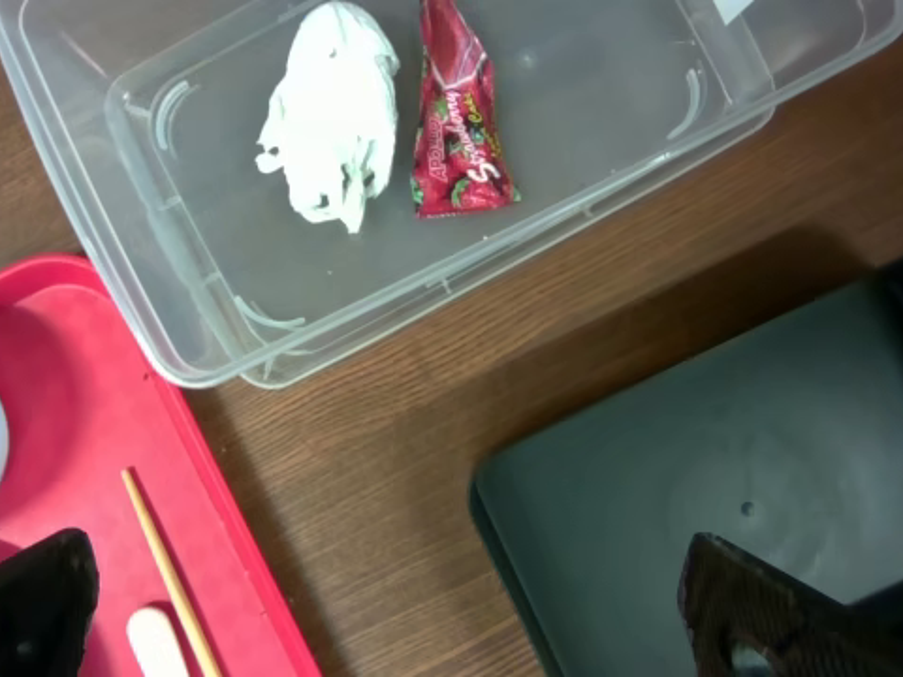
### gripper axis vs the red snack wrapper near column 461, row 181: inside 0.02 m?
No

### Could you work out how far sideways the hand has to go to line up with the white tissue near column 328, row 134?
Left: 3.1 cm

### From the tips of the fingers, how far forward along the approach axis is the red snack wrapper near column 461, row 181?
24.2 cm

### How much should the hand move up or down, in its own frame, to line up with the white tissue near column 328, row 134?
Up: 3.7 cm

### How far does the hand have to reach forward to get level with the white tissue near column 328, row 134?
24.2 cm

